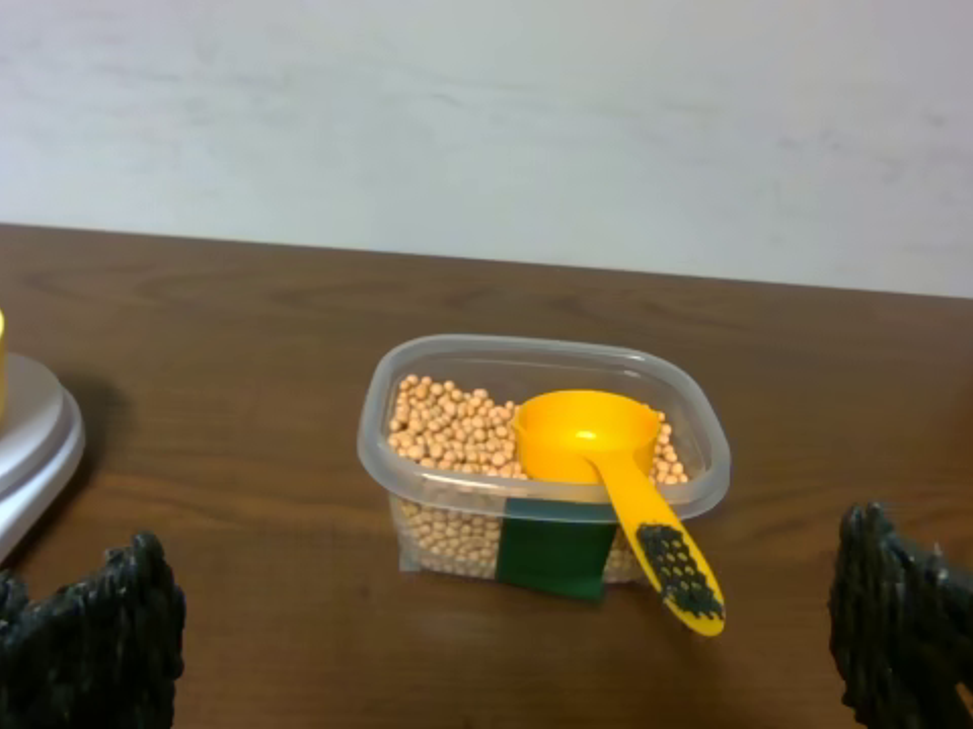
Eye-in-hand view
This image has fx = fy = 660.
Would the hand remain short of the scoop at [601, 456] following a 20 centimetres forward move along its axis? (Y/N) N
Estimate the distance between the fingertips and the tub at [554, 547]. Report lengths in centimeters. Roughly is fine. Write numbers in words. nineteen centimetres
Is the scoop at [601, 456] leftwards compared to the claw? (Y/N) N
